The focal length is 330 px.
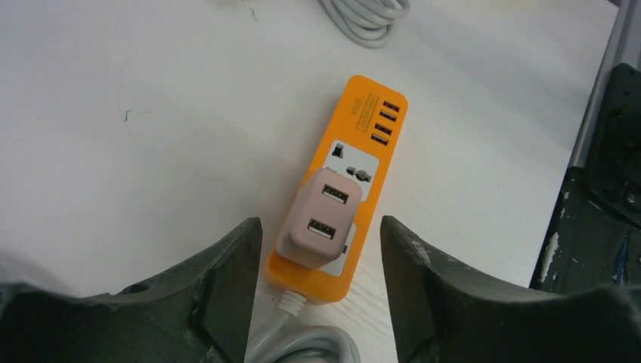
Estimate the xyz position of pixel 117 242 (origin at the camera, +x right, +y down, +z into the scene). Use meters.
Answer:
(-0.123, 0.035, 0.192)

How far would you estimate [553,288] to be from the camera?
24.7cm

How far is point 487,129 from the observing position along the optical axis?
293 millimetres

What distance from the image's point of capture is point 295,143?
0.797ft

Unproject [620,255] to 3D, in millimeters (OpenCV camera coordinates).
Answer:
(247, 61, 271)

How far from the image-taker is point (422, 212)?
246mm

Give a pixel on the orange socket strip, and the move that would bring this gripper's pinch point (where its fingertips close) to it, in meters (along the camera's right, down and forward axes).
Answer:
(364, 106), offset (0.030, -0.073, 0.083)

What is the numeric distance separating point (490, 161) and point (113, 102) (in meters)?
0.30

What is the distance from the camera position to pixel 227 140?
23.2 centimetres

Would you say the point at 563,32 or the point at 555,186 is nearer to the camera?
the point at 555,186

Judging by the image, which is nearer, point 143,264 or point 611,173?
point 143,264

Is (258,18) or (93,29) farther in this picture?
(258,18)

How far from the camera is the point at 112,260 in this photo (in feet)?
0.62

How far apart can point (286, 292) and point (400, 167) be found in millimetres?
130

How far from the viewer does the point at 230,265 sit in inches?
3.78

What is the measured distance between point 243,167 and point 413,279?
0.529 ft

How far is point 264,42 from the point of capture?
0.27 m

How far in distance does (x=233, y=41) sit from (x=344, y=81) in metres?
0.10
